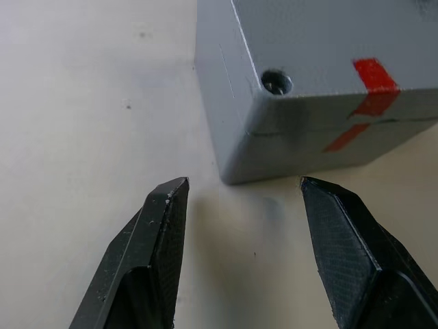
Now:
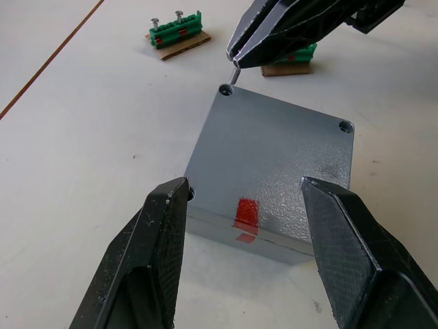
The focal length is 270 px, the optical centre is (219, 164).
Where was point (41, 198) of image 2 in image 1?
[8, 52]
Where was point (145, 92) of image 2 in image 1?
out of view
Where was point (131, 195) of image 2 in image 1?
[128, 76]
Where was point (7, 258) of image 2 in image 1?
out of view
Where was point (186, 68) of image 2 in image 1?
out of view
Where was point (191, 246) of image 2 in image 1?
[197, 152]
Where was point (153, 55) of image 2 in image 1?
out of view
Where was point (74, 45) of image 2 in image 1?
out of view
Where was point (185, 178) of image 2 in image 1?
on the gripper
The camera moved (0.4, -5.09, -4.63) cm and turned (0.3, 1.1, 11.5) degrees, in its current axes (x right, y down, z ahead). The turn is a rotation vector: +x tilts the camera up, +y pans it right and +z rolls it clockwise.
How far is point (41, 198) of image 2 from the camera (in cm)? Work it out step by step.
In image 1: (8, 52)
Lens distortion: too large to triangulate
Depth ≈ 16.6 cm
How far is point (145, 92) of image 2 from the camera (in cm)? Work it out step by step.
In image 1: out of view, so can't triangulate
Depth ≈ 20.9 cm
